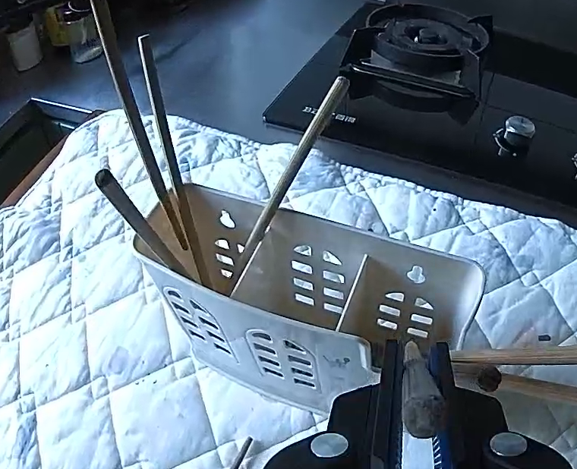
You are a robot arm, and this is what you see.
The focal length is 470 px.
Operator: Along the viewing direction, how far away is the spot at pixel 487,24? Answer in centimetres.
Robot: 66.0 cm.
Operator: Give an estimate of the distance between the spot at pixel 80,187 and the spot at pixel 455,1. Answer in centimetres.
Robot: 72.1 cm.
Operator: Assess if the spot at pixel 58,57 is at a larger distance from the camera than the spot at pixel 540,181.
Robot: Yes.
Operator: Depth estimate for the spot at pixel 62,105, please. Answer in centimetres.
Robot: 67.5 cm.
